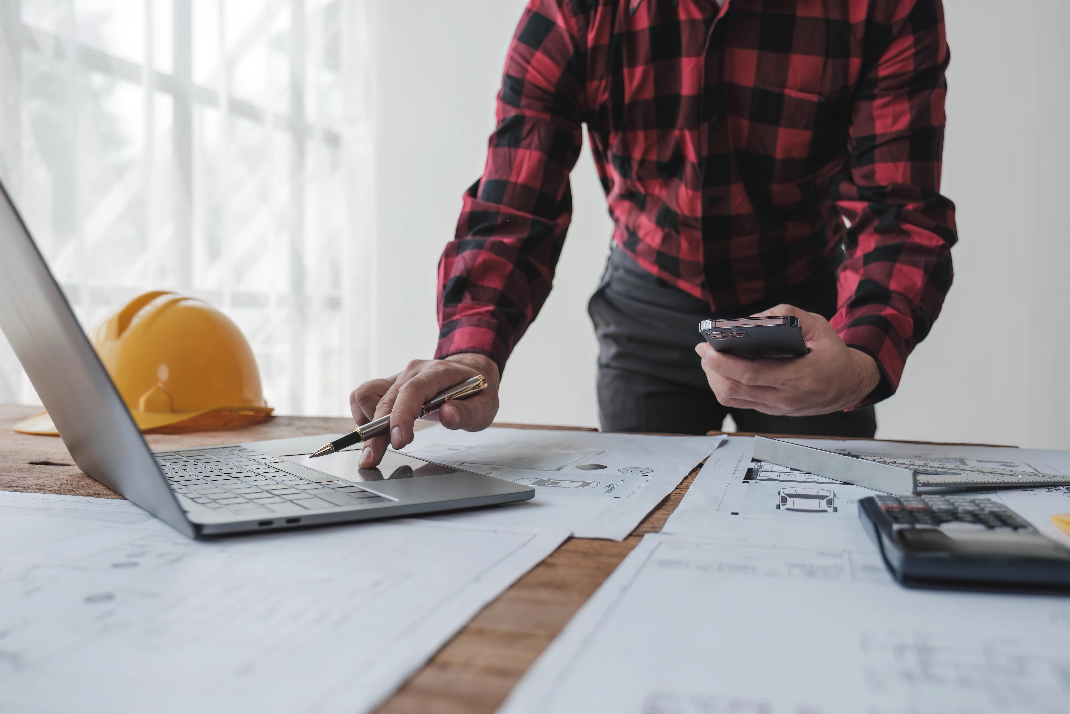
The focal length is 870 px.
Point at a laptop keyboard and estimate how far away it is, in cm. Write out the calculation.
Pixel: (254, 483)
Edge pixels: (159, 468), (388, 500)
Span in pixels = sqrt((388 - 159)^2 + (500 - 468)^2) = 231 px
Real span: about 16.4 cm
Depth = focal length * real span / span in pixels = 870 * 16.4 / 231 = 61.8 cm
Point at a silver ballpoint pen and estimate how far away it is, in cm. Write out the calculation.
Pixel: (385, 422)
Edge pixels: (310, 456), (486, 379)
Span in pixels = sqrt((486 - 310)^2 + (456 - 379)^2) = 192 px
Real span: about 15.5 cm
Depth = focal length * real span / span in pixels = 870 * 15.5 / 192 = 70.2 cm
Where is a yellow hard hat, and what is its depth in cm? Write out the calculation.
Pixel: (176, 366)
Edge pixels: (17, 424), (259, 375)
Span in pixels = sqrt((259 - 17)^2 + (424 - 375)^2) = 247 px
Real span: about 29.4 cm
Depth = focal length * real span / span in pixels = 870 * 29.4 / 247 = 103.6 cm
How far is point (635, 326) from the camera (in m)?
1.18
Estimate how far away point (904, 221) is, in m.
0.91
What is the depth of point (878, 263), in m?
0.89
